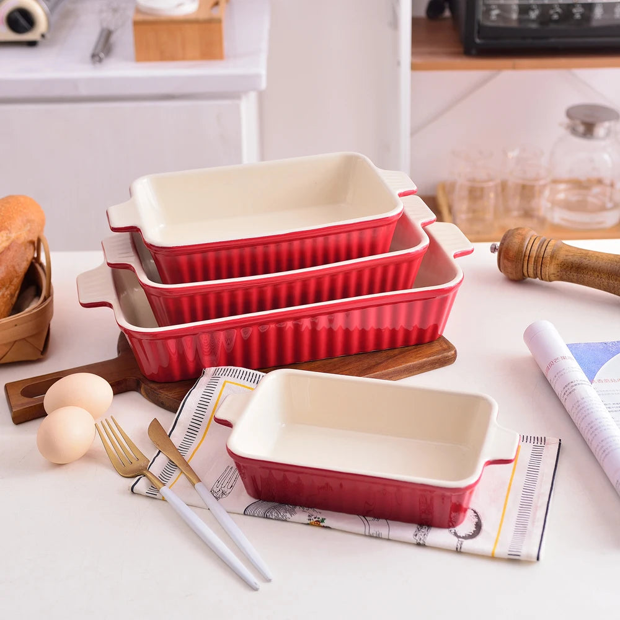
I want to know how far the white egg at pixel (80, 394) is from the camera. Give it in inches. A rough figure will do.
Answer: 38
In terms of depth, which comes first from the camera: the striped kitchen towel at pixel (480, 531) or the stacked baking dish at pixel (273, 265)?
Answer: striped kitchen towel
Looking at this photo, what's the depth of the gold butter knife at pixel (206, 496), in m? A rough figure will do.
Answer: 0.90
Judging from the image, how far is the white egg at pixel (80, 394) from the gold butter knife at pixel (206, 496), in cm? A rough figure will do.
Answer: 15
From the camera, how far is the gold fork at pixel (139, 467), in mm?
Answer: 935
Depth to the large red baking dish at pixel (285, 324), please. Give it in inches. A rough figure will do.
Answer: 40
